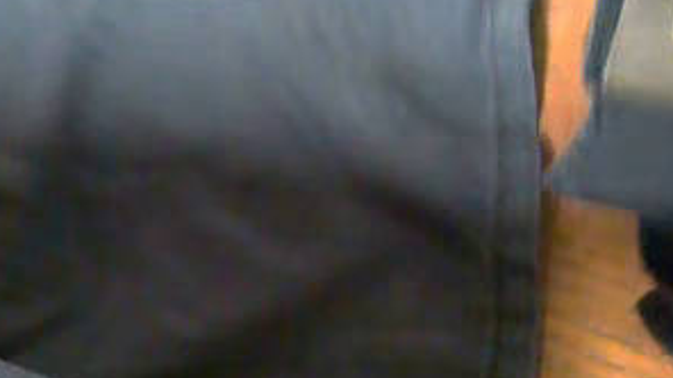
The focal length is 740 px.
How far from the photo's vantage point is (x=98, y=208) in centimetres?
24.6

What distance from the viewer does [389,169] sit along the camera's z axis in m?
0.227

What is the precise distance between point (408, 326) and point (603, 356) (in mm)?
52

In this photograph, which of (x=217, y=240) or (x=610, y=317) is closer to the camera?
(x=610, y=317)

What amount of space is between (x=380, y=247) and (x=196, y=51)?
9.5cm

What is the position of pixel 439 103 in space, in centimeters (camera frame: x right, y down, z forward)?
(3.0, -2.5, 22.9)

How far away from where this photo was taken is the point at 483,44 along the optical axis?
23.2 centimetres

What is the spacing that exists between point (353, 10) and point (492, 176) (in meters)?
0.071

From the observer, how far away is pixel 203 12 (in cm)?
25.8

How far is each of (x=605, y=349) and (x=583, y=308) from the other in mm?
12

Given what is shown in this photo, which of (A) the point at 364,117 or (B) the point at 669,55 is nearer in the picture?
(B) the point at 669,55

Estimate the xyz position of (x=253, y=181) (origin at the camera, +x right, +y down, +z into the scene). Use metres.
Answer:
(-0.027, -0.002, 0.237)

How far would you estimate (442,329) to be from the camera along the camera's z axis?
211 mm

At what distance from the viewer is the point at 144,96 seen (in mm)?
254

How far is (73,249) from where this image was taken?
242 millimetres

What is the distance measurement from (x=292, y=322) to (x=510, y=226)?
0.224 feet

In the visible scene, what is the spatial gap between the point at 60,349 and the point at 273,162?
9.3 cm

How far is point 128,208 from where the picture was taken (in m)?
0.243

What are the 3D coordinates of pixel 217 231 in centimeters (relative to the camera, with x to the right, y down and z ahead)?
(-3.8, 1.4, 23.3)

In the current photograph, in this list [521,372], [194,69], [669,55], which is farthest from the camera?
[194,69]

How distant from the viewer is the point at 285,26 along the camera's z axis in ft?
0.818

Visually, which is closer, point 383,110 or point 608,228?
point 608,228

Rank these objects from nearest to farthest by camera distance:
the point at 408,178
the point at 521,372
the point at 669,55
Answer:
the point at 669,55 → the point at 521,372 → the point at 408,178
